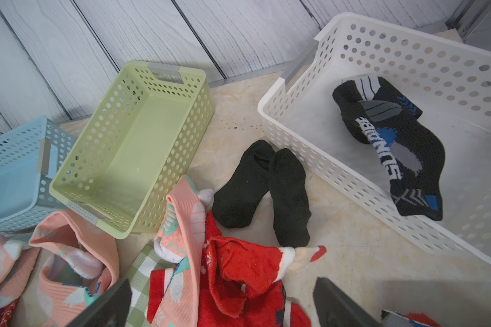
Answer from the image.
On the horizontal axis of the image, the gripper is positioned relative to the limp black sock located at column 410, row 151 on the left.
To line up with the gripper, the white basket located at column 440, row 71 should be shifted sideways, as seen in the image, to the left.
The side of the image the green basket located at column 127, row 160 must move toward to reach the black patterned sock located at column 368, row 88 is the right.
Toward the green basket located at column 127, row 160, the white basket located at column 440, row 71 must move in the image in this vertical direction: down.
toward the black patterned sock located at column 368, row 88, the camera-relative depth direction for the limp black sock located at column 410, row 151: farther
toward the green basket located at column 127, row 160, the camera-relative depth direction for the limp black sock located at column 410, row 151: farther
